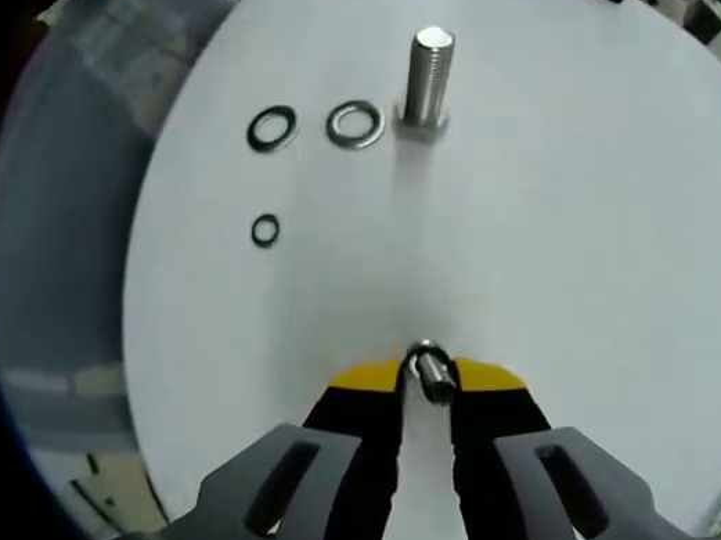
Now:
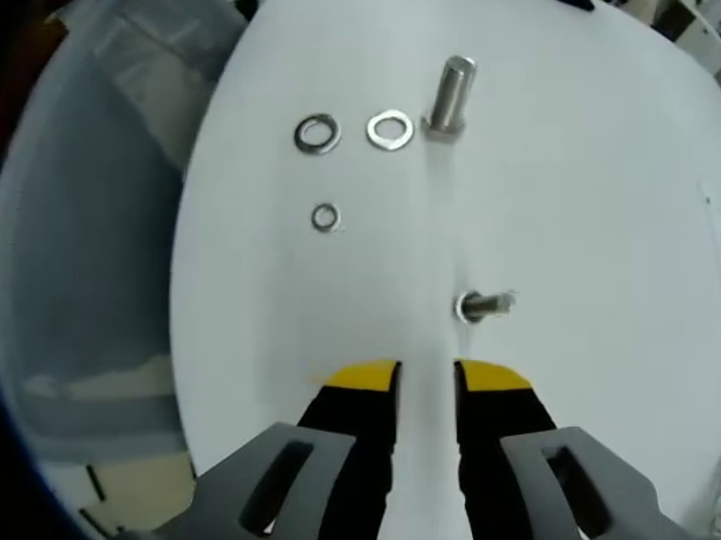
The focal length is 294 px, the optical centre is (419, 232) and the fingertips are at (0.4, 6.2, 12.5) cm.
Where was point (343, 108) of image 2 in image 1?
[307, 100]
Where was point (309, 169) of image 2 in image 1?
[259, 167]
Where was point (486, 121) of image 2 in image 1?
[476, 115]
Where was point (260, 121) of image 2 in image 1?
[221, 114]
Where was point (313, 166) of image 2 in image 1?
[264, 164]
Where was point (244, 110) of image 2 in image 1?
[208, 102]
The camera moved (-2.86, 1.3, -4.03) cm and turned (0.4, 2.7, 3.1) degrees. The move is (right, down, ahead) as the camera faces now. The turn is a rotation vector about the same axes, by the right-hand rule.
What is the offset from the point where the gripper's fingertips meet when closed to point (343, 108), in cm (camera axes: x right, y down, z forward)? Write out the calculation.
In image 1: (307, 100)
Lens distortion: too large to triangulate
Estimated depth ≈ 21.0 cm
Right of the camera ≈ -5.9 cm
Down from the camera ≈ -9.7 cm
From the fingertips = (right, down, depth) − fingertips = (-5.9, -9.7, 21.0) − (0.4, 6.2, 12.5) = (-6.3, -15.9, 8.5) cm
Would the fingertips close on that exact spot? no
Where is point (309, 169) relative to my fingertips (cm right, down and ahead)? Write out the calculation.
In image 1: (259, 167)
Lens distortion: too large to triangulate
Estimated depth ≈ 19.2 cm
Right of the camera ≈ -7.7 cm
Down from the camera ≈ -4.4 cm
From the fingertips = (right, down, depth) − fingertips = (-7.7, -4.4, 19.2) − (0.4, 6.2, 12.5) = (-8.1, -10.6, 6.7) cm
Would the fingertips close on that exact spot? no
